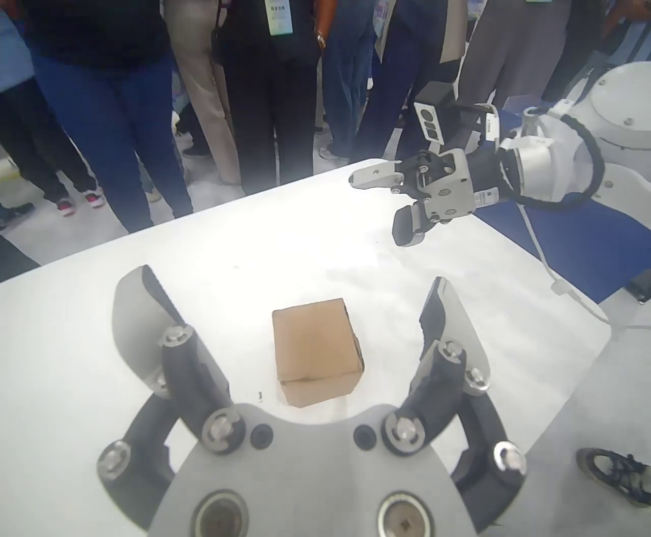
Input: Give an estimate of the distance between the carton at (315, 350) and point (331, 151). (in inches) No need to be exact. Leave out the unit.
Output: 73
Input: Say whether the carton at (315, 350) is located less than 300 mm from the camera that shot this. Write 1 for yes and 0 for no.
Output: 1
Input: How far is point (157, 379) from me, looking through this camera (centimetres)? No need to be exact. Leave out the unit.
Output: 8
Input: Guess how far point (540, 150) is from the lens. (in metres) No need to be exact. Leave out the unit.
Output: 0.19
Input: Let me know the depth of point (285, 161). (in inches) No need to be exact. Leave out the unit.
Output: 46
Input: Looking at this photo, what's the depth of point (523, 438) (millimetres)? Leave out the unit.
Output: 255
